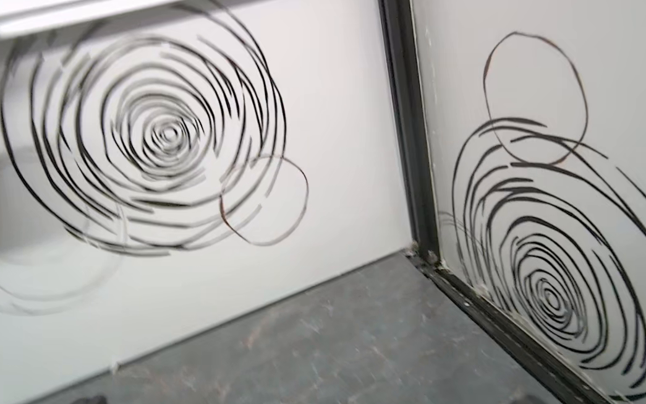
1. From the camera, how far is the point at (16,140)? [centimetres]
Somewhere near 46 cm.
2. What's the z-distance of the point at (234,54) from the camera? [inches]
I'd estimate 20 in.
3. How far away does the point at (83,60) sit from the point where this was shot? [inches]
Maybe 18 in.
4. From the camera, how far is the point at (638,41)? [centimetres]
The depth is 27 cm.
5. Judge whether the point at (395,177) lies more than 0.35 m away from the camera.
yes
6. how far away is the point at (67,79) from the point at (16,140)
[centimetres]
~9 cm
